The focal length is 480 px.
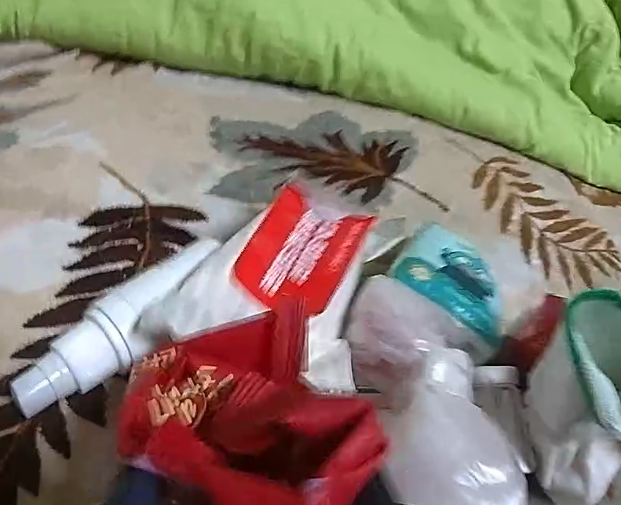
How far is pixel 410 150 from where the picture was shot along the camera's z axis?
1.157 ft

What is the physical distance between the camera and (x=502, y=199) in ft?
1.134

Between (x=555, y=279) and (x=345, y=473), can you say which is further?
(x=555, y=279)

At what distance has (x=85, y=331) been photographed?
152mm

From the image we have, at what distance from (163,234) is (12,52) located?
23.6 centimetres

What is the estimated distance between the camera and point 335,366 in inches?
6.62

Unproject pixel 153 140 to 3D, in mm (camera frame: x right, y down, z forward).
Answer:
(-92, -71, 277)

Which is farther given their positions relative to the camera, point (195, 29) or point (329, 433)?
point (195, 29)

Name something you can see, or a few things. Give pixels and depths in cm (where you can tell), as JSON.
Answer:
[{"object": "red-and-white packet", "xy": [303, 251], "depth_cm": 18.7}, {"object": "white spray bottle", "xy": [107, 330], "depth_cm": 15.5}, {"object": "teal-rimmed wrapper", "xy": [617, 369], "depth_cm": 14.3}, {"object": "crumpled red foil wrapper", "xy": [256, 440], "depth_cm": 10.0}, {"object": "clear plastic bag", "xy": [452, 448]}]

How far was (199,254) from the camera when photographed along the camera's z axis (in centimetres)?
18.2

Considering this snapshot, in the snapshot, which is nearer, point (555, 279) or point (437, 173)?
point (555, 279)

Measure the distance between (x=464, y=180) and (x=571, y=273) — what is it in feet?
0.339

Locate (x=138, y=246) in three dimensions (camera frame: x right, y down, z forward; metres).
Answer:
(-0.078, -0.004, 0.212)

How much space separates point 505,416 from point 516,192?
0.739 ft

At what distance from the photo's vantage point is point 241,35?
1.133ft

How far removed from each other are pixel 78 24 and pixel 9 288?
0.249 m

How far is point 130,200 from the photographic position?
23.1 cm

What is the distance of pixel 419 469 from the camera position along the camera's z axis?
11.9 cm
